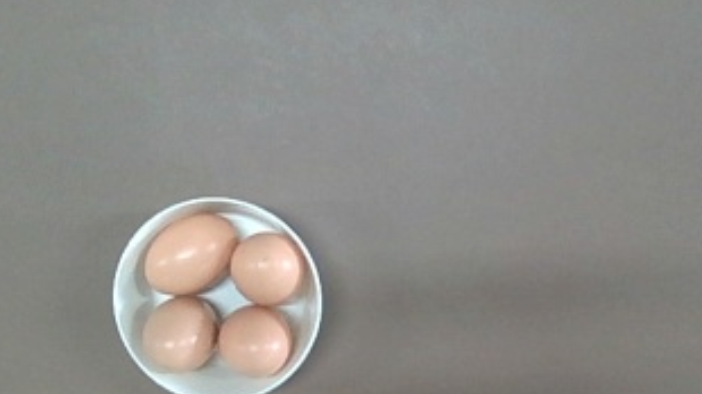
**If this photo were cut into a left photo and a right photo, which one, right or left, would the topmost egg @ column 189, row 254 mostly fit into?**
left

**If you resized a life-size image of the topmost egg @ column 189, row 254 to match the actual dimensions of the bowl @ column 216, row 383, would you be shrinking it?**
no

**Would turning the camera left reduce the error in centring the topmost egg @ column 189, row 254?**
yes

**Pushing it away from the image centre, which direction does the bowl @ column 216, row 383 go: left or right?**
left

